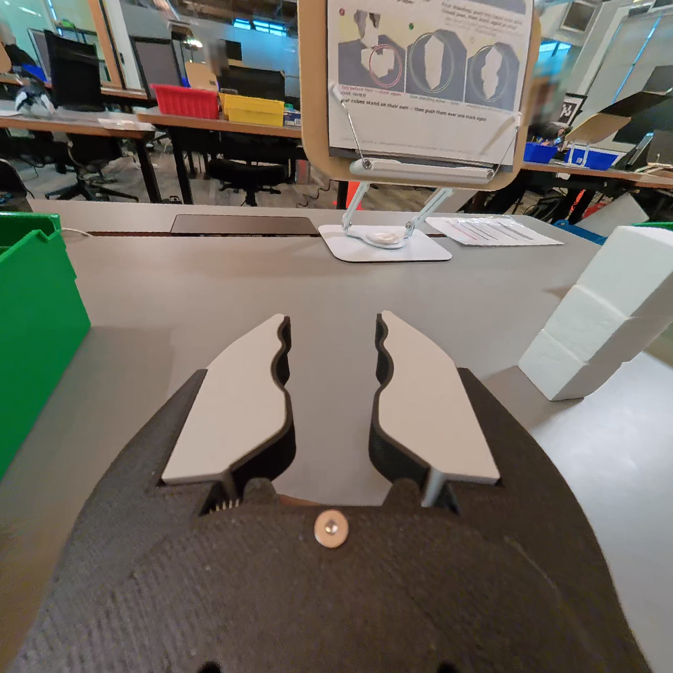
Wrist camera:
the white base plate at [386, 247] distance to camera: 0.51 meters
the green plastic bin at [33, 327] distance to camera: 0.19 meters
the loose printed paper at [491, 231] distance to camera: 0.68 meters
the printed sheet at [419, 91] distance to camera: 0.36 meters
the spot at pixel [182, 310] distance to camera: 0.31 meters
